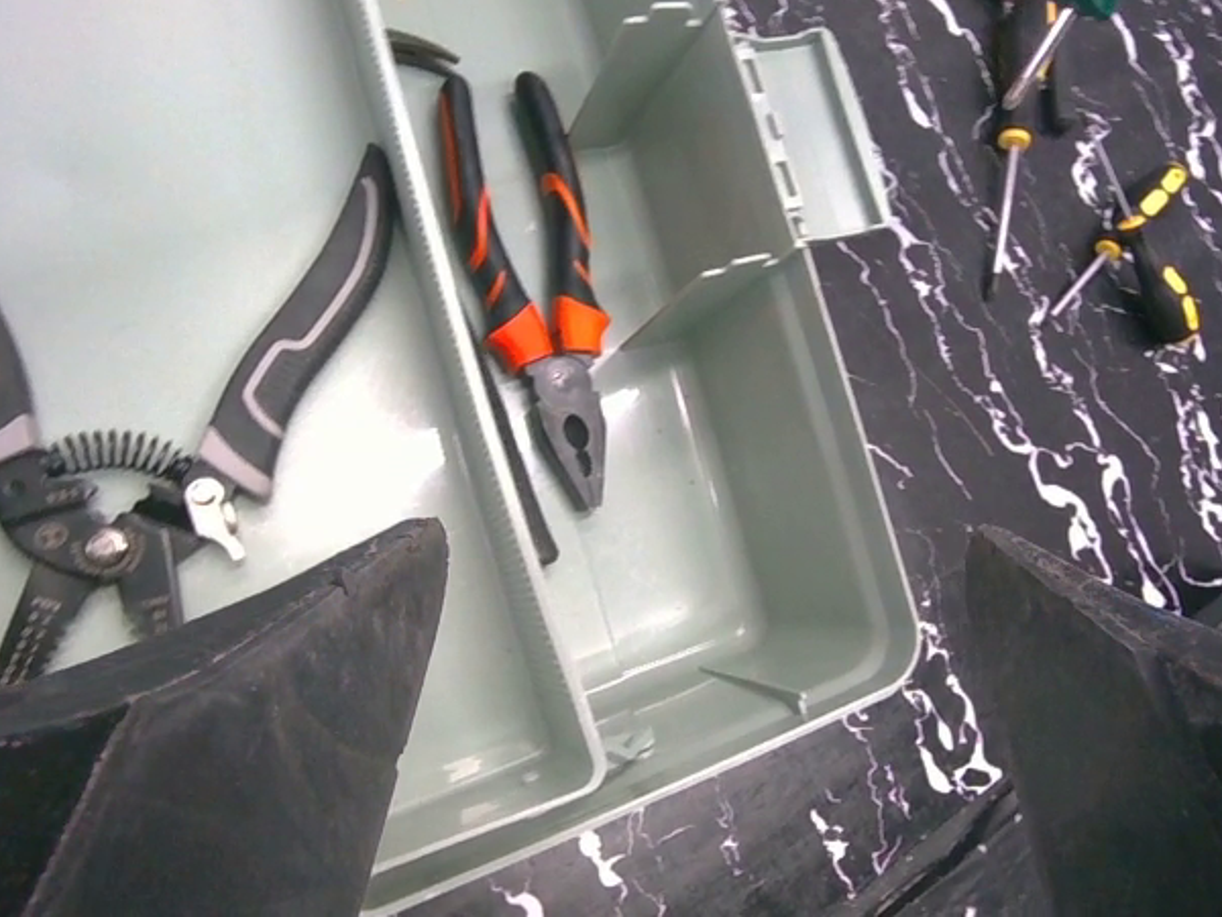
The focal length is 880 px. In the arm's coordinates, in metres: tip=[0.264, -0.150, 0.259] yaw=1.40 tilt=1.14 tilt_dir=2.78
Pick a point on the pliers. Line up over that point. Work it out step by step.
Pliers: at (92, 551)
Going straight down, the gripper lands at: (482, 598)
Offset right in the image: about -0.111 m
Offset up in the image: about 0.003 m
Image right, in the arm's axes = (cos(yaw), sin(yaw)) = (cos(1.40), sin(1.40)) = (0.170, 0.985)
Image up, in the arm's axes = (-sin(yaw), cos(yaw)) = (-0.985, 0.170)
Move = offset right * image right + offset up * image up = -0.111 * (0.170, 0.985) + 0.003 * (-0.985, 0.170) = (-0.022, -0.109) m
New position = tip + move = (0.264, -0.150) + (-0.022, -0.109) = (0.242, -0.259) m
Length of the move = sqrt((-0.022)^2 + (-0.109)^2) = 0.111 m
Lined up before the move (within 0.02 m)? 0.111 >= 0.02, so no
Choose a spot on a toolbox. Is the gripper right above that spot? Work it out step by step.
Toolbox: at (170, 82)
Going straight down, the gripper lands at: (482, 598)
Offset right in the image: about -0.111 m
Offset up in the image: about 0.131 m
Image right, in the arm's axes = (cos(yaw), sin(yaw)) = (cos(1.40), sin(1.40)) = (0.170, 0.985)
Image up, in the arm's axes = (-sin(yaw), cos(yaw)) = (-0.985, 0.170)
Move = offset right * image right + offset up * image up = -0.111 * (0.170, 0.985) + 0.131 * (-0.985, 0.170) = (-0.148, -0.087) m
New position = tip + move = (0.264, -0.150) + (-0.148, -0.087) = (0.116, -0.237) m
Length of the move = sqrt((-0.148)^2 + (-0.087)^2) = 0.172 m
Lined up (within 0.02 m)? 0.172 >= 0.02, so no
